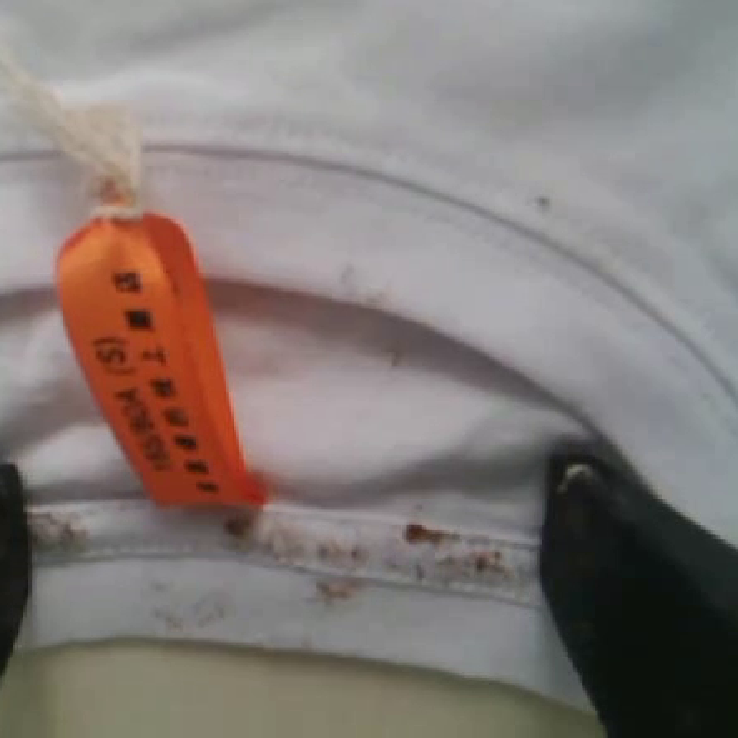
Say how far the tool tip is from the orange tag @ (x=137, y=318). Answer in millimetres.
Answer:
42 mm
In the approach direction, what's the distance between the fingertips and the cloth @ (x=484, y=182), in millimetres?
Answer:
7 mm
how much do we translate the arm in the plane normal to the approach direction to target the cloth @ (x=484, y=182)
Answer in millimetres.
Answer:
right by 26 mm, up by 49 mm
